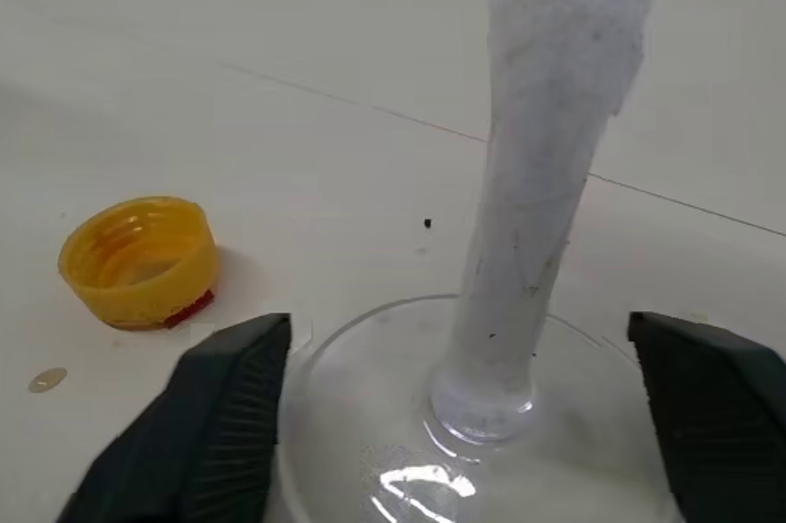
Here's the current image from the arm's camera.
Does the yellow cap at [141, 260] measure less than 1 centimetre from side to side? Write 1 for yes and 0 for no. 0
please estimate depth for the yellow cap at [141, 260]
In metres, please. approximately 0.130 metres
